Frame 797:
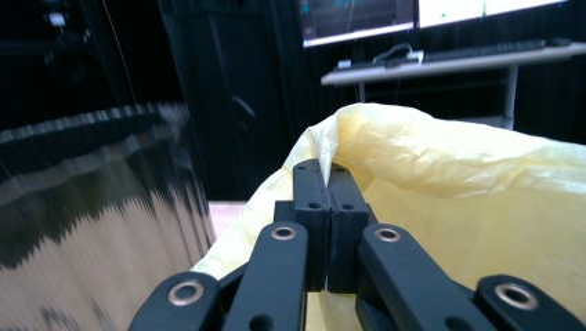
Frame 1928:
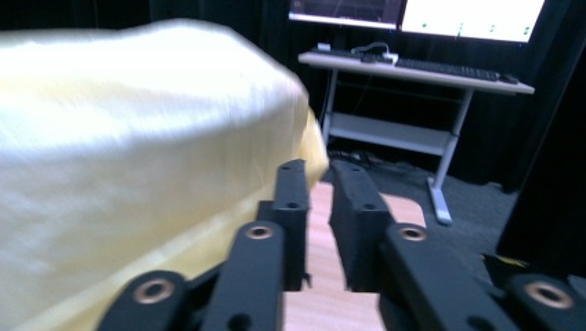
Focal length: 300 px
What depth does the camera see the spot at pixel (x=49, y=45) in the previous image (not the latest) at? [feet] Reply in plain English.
3.7 ft from the camera.
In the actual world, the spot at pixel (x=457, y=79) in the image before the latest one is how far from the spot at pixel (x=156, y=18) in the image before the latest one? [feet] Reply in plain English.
About 5.0 ft.
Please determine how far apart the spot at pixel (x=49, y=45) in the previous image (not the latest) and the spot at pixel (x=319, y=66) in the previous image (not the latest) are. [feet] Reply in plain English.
Roughly 4.6 ft in a straight line.
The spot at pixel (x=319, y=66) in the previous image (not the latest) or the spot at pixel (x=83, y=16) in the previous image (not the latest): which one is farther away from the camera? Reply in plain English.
The spot at pixel (x=319, y=66) in the previous image (not the latest) is further away.
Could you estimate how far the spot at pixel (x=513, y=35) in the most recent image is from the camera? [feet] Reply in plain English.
That's 4.4 ft.
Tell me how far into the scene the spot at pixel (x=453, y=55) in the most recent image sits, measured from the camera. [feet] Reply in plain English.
I'd say 5.5 ft.
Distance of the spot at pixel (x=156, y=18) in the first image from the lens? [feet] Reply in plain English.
Roughly 4.2 ft.
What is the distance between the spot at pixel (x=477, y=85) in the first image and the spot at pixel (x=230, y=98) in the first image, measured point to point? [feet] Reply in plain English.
I'd say 4.2 ft.
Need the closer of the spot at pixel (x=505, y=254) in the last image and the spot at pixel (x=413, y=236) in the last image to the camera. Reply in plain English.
The spot at pixel (x=413, y=236) in the last image is nearer.
